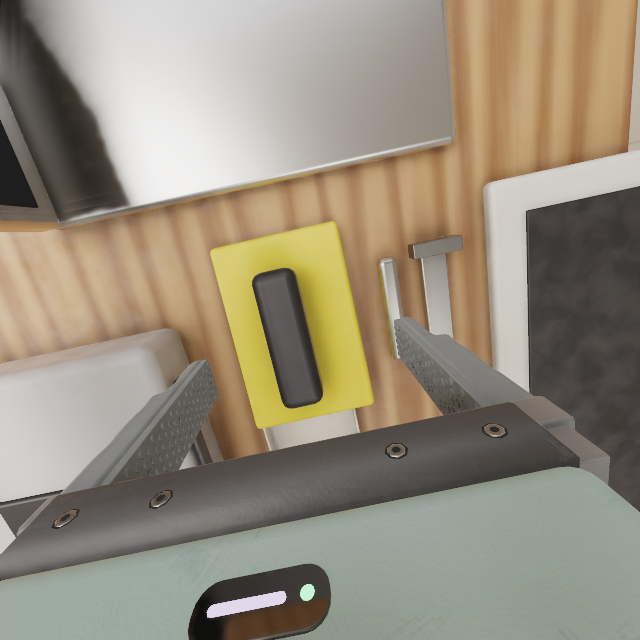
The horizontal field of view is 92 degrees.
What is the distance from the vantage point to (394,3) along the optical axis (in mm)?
312

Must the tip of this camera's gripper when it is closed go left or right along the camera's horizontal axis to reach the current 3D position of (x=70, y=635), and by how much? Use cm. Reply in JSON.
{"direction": "left", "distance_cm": 2.5}

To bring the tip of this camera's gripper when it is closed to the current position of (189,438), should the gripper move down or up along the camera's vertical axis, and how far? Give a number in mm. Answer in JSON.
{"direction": "down", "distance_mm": 32}

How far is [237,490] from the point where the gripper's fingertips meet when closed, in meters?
0.122

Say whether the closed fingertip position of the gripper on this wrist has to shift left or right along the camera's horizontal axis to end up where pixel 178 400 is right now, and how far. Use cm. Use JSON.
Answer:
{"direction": "left", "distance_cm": 5.4}

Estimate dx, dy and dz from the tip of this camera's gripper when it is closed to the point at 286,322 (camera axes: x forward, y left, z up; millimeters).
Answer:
(152, 27, 20)

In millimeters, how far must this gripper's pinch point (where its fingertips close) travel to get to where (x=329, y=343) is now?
208

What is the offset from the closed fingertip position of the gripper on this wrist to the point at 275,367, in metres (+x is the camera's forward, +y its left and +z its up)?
(0.161, 0.041, -0.031)

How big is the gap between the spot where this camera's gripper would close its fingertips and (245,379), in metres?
0.235

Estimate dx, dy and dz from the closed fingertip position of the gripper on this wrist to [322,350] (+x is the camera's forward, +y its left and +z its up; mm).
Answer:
(207, -12, -16)

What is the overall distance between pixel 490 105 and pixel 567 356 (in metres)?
0.333

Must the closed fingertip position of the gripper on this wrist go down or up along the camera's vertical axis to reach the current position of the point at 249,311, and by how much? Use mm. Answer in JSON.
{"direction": "up", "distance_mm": 33}

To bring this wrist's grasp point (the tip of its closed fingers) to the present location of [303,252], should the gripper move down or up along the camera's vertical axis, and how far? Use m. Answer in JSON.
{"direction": "up", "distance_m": 0.104}

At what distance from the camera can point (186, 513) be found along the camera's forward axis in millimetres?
60

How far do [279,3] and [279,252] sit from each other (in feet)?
0.796

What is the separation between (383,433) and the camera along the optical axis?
2.77 inches

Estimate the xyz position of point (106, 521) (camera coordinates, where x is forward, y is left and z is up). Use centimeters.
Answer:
(6.2, 4.3, -4.1)

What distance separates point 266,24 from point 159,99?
133 mm

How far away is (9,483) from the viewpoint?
0.364m

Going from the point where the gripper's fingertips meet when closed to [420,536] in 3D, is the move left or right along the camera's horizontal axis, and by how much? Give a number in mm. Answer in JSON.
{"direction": "right", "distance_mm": 24}
